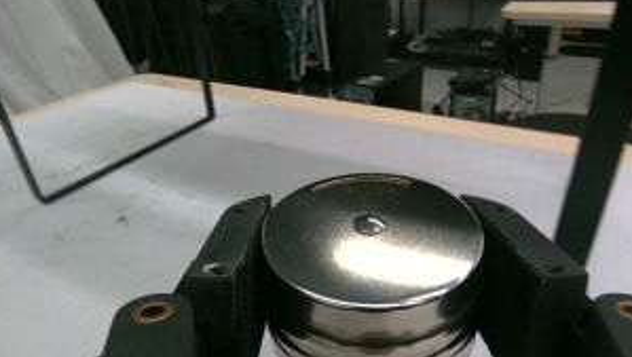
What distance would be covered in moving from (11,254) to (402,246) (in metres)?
0.321

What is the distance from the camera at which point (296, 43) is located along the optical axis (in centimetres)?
235.6

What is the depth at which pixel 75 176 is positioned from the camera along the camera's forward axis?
1.324 ft

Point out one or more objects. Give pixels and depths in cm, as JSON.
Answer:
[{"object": "shiny steel cylinder", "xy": [373, 303], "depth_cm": 6.2}]

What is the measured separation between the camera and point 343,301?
2.45 inches

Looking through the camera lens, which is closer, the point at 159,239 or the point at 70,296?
the point at 70,296

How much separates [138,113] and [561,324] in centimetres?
54.0

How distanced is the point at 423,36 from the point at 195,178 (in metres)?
3.050

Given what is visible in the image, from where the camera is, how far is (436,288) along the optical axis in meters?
0.064

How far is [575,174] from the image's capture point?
5.46 inches

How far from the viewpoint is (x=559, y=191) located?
333 millimetres

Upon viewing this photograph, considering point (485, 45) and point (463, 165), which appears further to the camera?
point (485, 45)

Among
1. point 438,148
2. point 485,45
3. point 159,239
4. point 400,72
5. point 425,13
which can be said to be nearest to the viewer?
point 159,239

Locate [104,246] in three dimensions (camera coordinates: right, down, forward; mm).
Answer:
(-141, 45, 306)

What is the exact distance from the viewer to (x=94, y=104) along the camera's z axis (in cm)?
58.0

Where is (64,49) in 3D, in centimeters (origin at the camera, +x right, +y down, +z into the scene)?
(-94.4, -48.3, 176.2)

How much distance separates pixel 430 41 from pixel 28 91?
234.2 centimetres

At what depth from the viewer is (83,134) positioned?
19.33 inches
